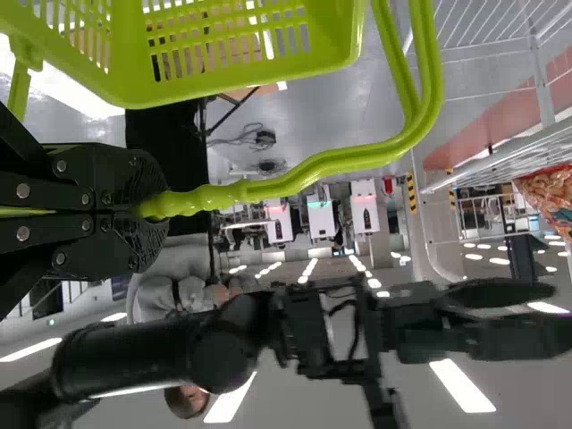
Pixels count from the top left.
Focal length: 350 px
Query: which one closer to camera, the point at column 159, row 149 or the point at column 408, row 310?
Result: the point at column 408, row 310
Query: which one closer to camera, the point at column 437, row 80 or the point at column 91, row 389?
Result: the point at column 437, row 80
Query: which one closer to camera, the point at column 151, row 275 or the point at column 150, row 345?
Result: the point at column 150, row 345
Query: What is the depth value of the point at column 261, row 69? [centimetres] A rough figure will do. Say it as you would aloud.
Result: thirty-five centimetres
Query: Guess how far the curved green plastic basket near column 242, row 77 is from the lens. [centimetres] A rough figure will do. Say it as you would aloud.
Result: thirty-six centimetres
